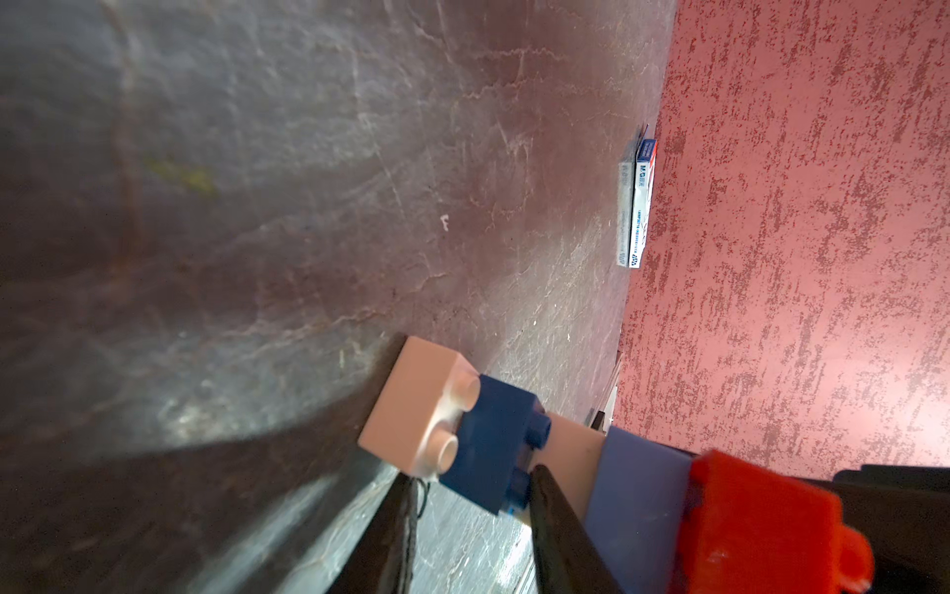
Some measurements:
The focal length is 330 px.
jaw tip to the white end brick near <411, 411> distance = 3 centimetres
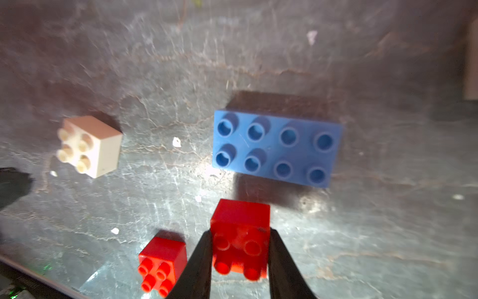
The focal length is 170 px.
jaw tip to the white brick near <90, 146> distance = 12 centimetres
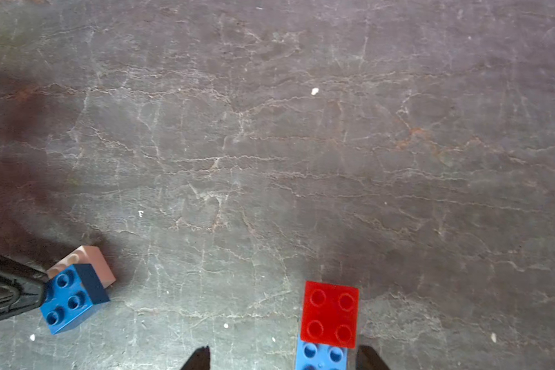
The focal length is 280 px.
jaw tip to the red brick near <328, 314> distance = 7 centimetres
